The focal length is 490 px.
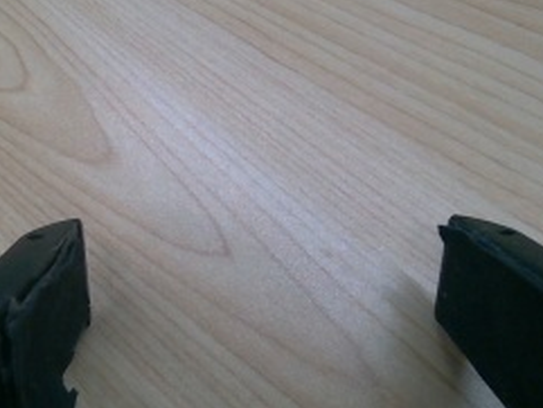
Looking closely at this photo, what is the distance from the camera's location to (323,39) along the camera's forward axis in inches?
5.89

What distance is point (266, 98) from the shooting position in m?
0.136

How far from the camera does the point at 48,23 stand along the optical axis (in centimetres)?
14.5

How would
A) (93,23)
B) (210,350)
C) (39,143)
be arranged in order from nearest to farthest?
(210,350) → (39,143) → (93,23)

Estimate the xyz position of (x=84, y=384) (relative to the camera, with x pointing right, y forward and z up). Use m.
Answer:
(-0.038, 0.095, -0.037)

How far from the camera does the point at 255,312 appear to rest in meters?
0.106

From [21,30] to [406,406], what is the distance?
0.478 ft

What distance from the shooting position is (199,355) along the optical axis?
0.100 metres

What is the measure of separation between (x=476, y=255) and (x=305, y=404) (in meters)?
0.044

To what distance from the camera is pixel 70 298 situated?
7.7 cm

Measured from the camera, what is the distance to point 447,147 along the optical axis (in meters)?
0.133

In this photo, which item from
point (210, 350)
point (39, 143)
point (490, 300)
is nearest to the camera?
point (490, 300)

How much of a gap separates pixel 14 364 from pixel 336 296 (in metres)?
0.069

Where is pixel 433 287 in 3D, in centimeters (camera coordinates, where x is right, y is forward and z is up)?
(3.6, 11.3, -1.9)

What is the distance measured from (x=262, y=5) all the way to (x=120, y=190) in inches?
3.07

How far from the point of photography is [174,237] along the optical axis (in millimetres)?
113

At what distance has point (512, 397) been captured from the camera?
2.97 inches

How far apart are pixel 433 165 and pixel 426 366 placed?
0.051m

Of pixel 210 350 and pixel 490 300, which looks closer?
pixel 490 300

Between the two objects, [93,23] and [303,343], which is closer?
[303,343]

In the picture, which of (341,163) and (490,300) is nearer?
(490,300)

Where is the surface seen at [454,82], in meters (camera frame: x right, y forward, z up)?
(0.051, 0.145, 0.034)
